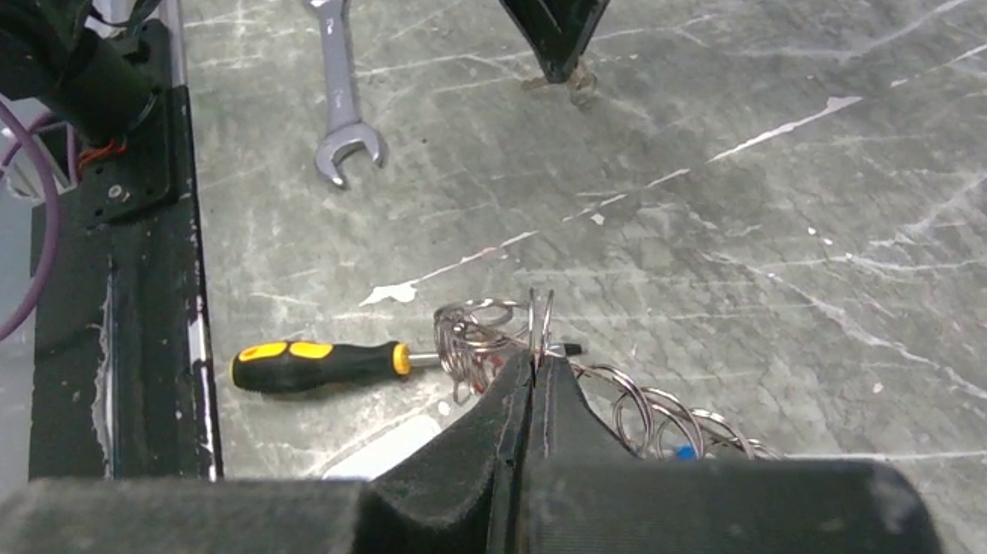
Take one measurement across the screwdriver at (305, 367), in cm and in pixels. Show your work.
Physical size: about 11.2 cm
Edges: (232, 367), (433, 367)
Size in pixels = 433 - 232 = 201 px
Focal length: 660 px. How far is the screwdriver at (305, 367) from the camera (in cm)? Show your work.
Distance = focal length * physical size / size in pixels = 660 * 11.2 / 201 = 36.8 cm
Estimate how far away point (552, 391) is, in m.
0.12
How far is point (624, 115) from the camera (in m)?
0.43
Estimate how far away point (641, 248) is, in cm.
38.2
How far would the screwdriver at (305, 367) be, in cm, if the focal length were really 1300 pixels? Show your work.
Distance = focal length * physical size / size in pixels = 1300 * 11.2 / 201 = 72.4 cm
